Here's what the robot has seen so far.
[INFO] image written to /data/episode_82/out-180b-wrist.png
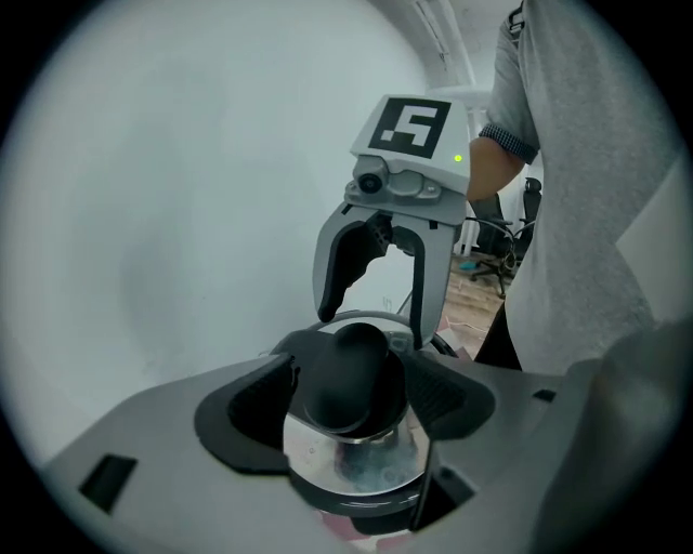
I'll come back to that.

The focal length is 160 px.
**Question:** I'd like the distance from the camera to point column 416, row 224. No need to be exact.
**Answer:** 127 mm

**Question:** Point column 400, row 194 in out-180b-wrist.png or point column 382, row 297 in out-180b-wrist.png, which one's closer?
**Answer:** Point column 400, row 194 in out-180b-wrist.png

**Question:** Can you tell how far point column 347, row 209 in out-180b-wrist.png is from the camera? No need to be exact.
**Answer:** 150 mm

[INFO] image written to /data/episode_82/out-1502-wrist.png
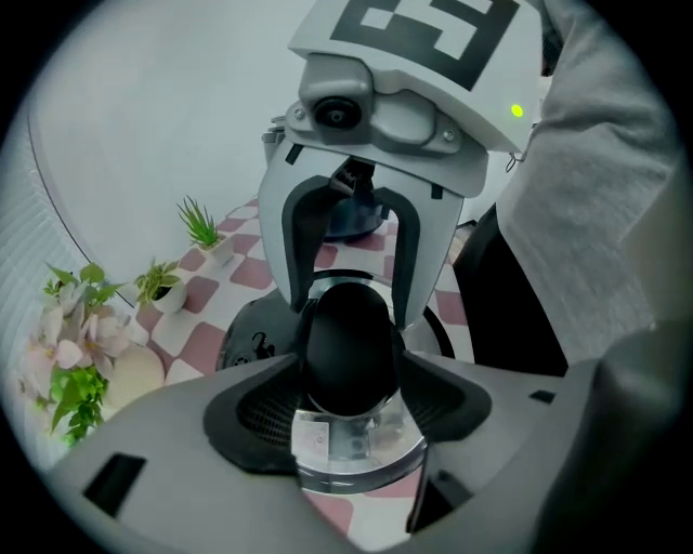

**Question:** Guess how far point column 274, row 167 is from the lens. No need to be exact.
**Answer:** 79 mm

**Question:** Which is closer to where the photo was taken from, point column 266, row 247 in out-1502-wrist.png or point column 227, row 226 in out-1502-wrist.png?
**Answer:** Point column 266, row 247 in out-1502-wrist.png

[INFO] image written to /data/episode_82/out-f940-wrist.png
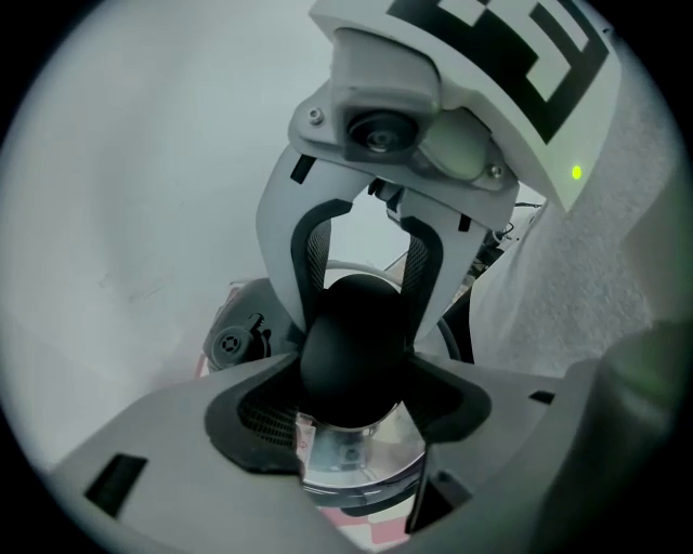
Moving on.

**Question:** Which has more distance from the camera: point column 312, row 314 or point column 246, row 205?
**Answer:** Point column 246, row 205

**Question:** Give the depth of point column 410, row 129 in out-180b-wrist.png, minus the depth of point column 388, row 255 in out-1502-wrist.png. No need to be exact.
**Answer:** -199 mm

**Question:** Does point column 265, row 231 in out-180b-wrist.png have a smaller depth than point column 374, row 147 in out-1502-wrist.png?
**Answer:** No

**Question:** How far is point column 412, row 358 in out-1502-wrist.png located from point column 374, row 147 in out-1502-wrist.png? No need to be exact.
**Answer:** 124 mm

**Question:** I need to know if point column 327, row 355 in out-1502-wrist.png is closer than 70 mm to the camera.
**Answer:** No

